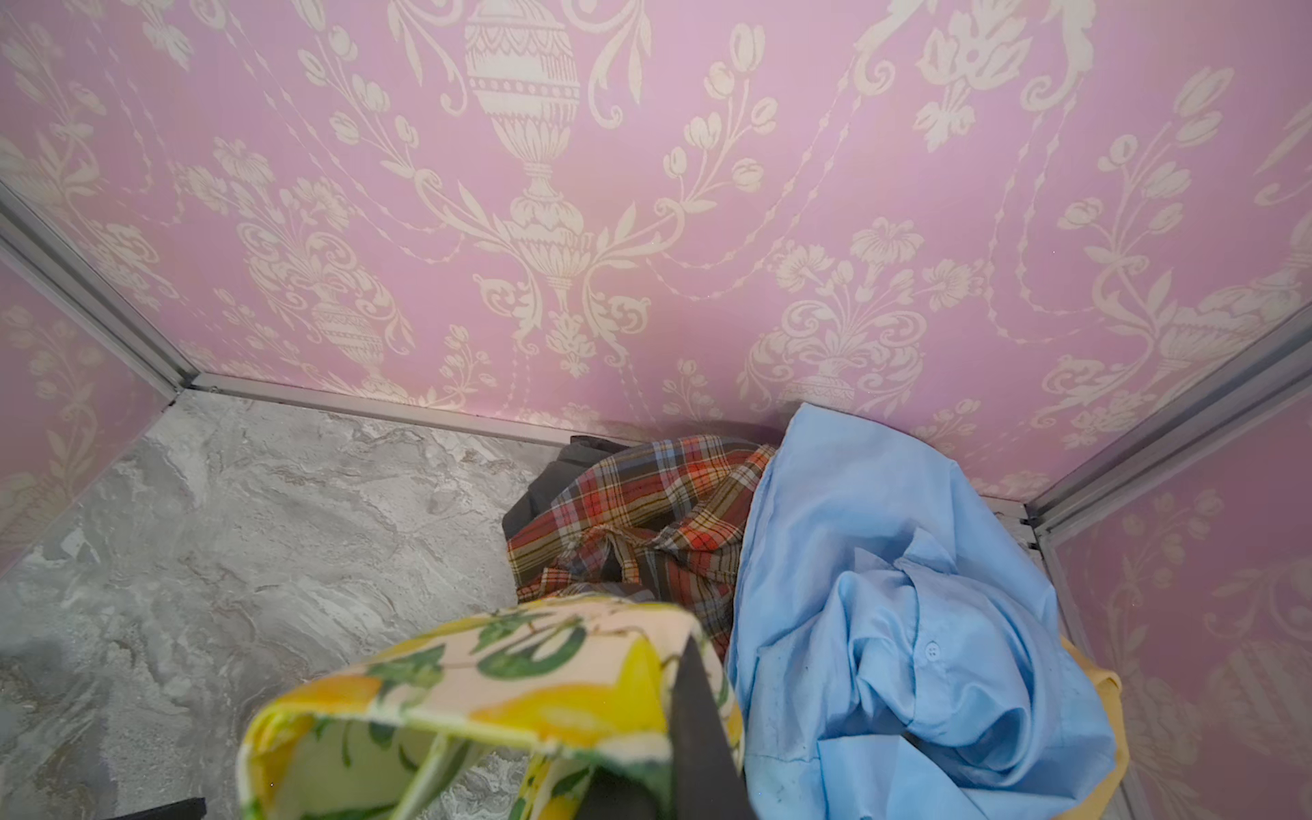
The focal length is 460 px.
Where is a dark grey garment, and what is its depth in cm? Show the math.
Pixel: (585, 451)
Endpoints: (503, 517), (603, 439)
Size in pixels = √((603 − 503)² + (517 − 439)²) = 127 px
Physical size ≈ 12.7 cm
Distance = focal length × physical size ÷ size in pixels = 460 × 12.7 ÷ 127 = 46.0 cm
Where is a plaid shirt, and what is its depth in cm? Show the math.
Pixel: (649, 519)
Endpoints: (552, 505), (741, 550)
Size in pixels = √((741 − 552)² + (550 − 505)²) = 194 px
Physical size ≈ 17.3 cm
Distance = focal length × physical size ÷ size in pixels = 460 × 17.3 ÷ 194 = 41.0 cm
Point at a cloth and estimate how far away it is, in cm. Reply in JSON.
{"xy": [918, 698], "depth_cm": 34.0}
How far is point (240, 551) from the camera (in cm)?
50.8
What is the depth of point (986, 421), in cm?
49.2
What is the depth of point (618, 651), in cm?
7.5
